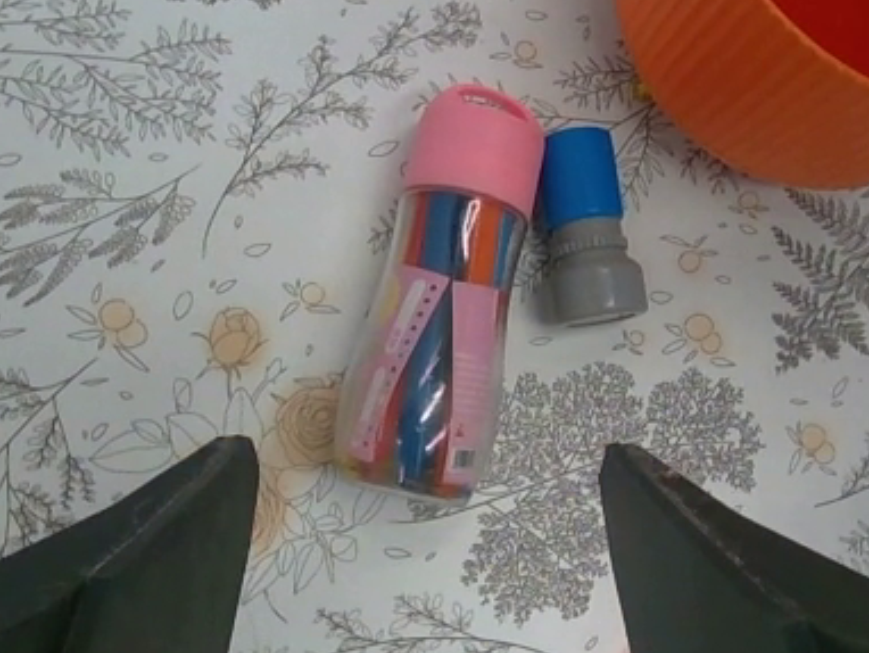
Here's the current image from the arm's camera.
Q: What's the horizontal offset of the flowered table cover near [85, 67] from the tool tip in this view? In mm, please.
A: left: 116 millimetres
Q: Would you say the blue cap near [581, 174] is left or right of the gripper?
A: right
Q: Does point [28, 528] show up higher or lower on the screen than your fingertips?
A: lower
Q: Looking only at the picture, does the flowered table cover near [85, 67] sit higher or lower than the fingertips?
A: higher
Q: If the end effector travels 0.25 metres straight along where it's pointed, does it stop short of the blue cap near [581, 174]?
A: no
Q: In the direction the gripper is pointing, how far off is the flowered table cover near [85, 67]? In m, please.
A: 0.179 metres
